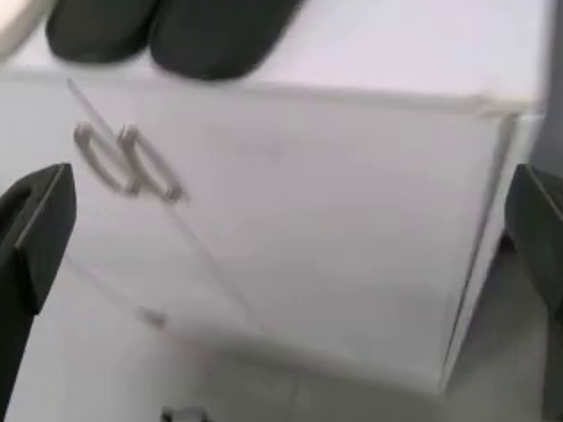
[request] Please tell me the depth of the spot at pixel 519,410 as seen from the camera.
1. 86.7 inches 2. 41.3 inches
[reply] 2.
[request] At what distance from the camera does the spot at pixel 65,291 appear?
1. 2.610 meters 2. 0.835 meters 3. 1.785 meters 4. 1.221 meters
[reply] 4.
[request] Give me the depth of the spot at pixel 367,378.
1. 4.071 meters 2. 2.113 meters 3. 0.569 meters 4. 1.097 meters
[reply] 4.
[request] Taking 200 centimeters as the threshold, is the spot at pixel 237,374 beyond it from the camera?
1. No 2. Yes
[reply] 1.
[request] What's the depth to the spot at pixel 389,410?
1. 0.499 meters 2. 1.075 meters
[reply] 2.
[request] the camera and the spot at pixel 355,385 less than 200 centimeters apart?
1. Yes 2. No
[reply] 1.
